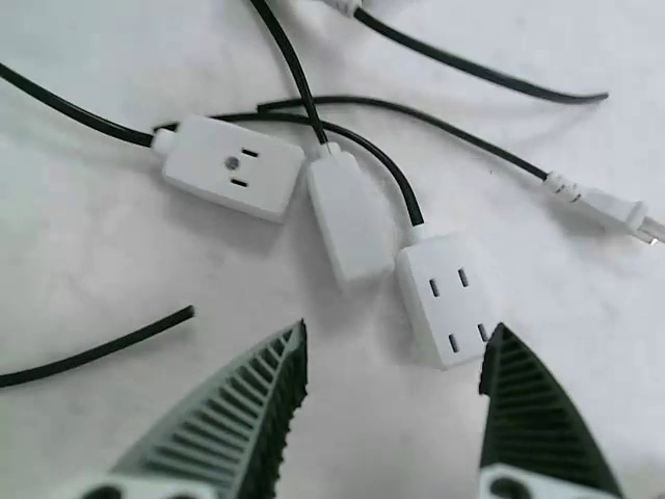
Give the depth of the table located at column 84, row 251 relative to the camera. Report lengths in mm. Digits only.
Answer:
173
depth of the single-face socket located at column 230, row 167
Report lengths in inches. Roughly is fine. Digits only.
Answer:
7
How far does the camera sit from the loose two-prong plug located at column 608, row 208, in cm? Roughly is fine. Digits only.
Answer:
18
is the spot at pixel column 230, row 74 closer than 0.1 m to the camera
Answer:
No.
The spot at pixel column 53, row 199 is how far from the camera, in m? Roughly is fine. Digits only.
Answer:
0.17
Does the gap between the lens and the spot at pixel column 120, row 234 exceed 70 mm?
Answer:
Yes.
